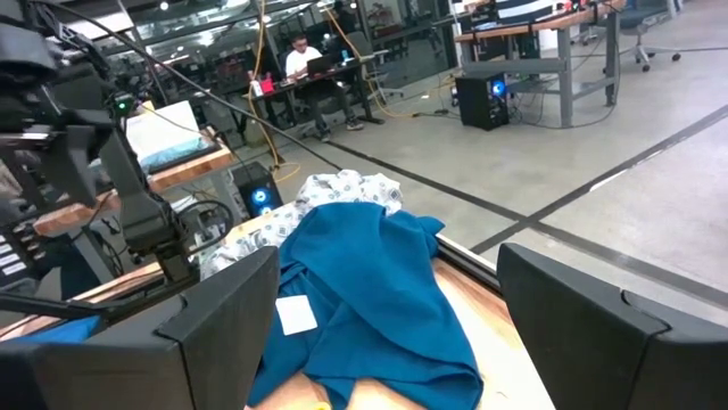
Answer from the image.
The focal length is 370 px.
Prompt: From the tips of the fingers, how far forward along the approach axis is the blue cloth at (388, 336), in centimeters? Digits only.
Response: 25.4

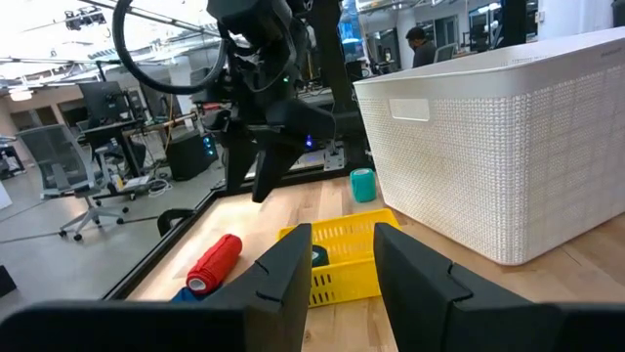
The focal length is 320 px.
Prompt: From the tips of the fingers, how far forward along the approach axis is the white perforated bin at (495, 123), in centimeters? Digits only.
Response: 19.2

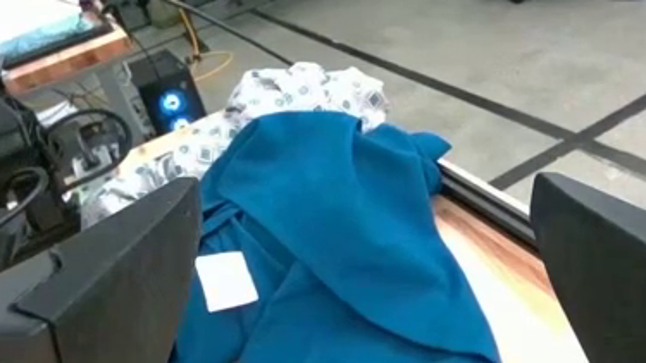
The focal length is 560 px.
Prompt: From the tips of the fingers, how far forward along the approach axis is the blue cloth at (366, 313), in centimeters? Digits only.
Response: 25.5

